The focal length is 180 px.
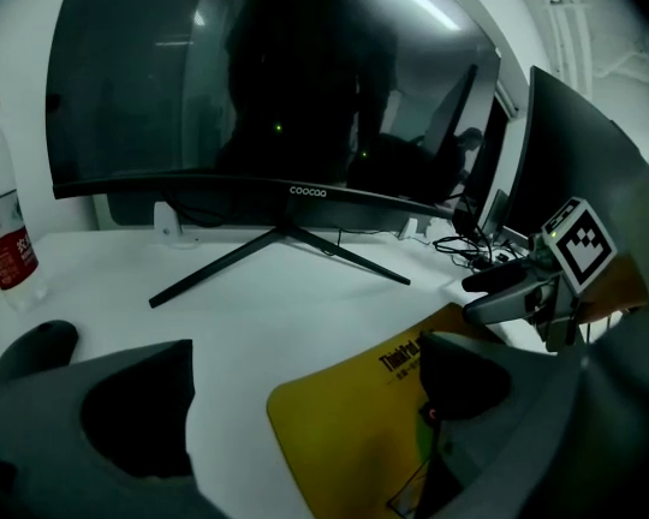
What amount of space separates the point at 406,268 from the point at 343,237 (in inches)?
5.57

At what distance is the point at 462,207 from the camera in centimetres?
108.3

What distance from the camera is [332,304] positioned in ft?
0.658

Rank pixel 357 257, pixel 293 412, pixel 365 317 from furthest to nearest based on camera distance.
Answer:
pixel 357 257 → pixel 365 317 → pixel 293 412

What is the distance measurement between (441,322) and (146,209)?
46.8cm

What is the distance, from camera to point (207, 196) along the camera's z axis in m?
0.220

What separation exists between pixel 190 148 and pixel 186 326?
16.1cm

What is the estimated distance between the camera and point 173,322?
0.413 ft

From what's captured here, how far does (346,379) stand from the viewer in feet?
0.418

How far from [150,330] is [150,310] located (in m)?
0.025

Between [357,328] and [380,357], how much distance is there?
3.6 centimetres

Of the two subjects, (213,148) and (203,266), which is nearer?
(213,148)

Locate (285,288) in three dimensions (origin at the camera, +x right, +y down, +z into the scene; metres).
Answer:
(-0.045, 0.034, 0.205)

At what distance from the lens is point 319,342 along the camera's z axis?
15.3cm

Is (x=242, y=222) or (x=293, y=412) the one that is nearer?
(x=293, y=412)

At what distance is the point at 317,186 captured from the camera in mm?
194

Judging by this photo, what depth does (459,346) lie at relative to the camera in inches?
3.20

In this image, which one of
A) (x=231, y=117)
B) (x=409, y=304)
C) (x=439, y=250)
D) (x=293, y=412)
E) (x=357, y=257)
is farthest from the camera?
(x=439, y=250)

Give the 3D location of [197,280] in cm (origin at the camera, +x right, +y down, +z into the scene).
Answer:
(-13.6, 2.4, 16.9)

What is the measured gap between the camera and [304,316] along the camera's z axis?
176 millimetres

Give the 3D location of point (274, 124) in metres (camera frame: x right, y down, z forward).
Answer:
(-0.044, -0.126, 0.140)

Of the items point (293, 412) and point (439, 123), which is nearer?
point (293, 412)

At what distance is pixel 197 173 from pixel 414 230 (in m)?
0.475
